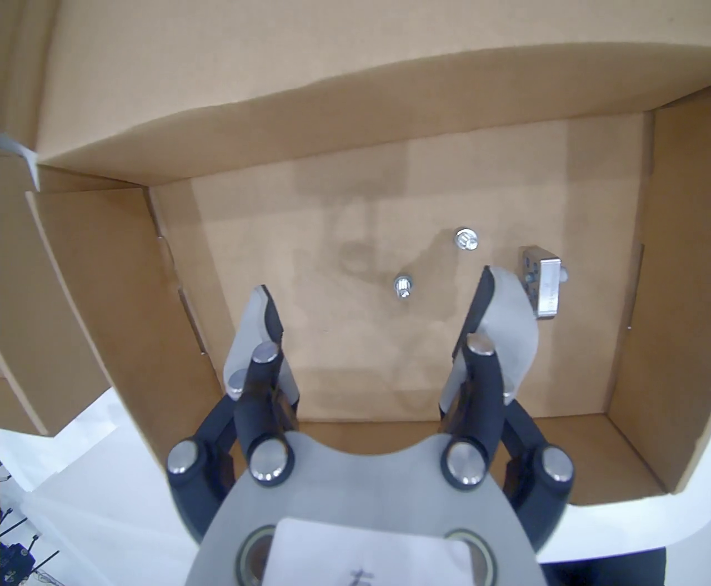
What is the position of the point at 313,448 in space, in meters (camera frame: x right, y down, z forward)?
(-0.012, 0.040, 0.061)

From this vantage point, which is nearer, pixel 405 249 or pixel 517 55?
pixel 517 55

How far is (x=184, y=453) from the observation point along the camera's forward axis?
0.07 metres

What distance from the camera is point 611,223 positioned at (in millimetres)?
147

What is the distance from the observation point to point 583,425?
0.18m

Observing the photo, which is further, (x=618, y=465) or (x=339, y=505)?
(x=618, y=465)

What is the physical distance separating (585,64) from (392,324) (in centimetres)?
15.3

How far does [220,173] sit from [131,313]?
0.10 meters

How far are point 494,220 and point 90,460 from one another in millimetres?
368

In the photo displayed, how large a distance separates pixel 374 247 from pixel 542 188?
98 mm

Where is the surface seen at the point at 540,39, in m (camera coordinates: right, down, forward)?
(0.053, -0.074, 0.076)

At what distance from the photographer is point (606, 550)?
0.25 metres

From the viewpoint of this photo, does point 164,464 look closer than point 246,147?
No

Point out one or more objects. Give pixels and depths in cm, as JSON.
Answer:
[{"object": "grey metal block", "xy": [541, 283], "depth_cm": 14.1}]

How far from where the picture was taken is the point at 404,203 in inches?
6.15

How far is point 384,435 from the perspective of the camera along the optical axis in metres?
0.20

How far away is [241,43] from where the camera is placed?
8.7 centimetres

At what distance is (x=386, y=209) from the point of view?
15.8cm
